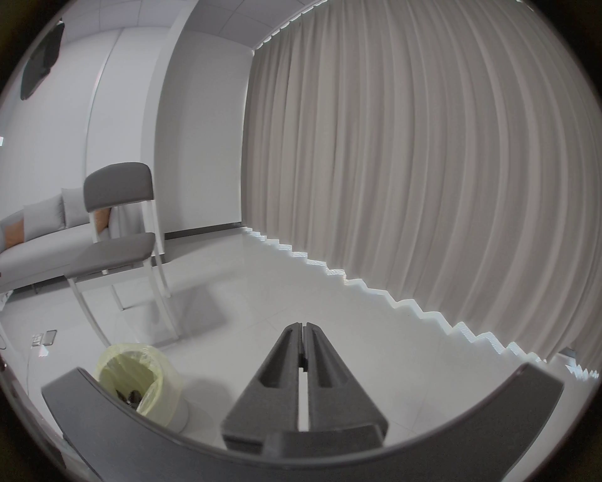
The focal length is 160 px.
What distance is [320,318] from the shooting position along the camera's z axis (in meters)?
0.818

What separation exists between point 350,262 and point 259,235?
135.7 centimetres

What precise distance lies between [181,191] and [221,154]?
72.1 cm

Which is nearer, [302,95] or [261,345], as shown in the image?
[261,345]

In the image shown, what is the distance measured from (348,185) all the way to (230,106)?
6.773 ft

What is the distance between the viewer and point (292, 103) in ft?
4.272

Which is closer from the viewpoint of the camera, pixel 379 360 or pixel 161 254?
pixel 379 360

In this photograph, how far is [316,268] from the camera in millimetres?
1362

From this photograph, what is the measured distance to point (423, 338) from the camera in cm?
64.9

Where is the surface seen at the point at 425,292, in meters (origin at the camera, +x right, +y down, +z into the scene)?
(0.753, 0.310, 0.812)

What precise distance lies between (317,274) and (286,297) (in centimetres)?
37.8

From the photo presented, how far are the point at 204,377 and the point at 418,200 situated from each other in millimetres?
1287

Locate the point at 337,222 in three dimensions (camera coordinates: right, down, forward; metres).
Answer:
(0.272, -0.140, 1.181)

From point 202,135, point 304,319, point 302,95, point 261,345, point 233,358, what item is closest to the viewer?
point 233,358

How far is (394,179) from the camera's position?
825 mm

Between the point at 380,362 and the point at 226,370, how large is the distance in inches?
24.98

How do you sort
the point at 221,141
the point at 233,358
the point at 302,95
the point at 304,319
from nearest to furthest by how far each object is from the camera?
the point at 233,358
the point at 304,319
the point at 302,95
the point at 221,141

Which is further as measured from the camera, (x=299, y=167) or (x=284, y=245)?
(x=284, y=245)

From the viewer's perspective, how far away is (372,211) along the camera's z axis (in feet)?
3.307

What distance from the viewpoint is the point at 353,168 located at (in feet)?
3.481

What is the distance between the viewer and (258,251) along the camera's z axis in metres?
1.630

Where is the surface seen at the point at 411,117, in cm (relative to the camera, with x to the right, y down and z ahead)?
(63.2, -70.5, 67.1)

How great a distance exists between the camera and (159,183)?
4.820 ft
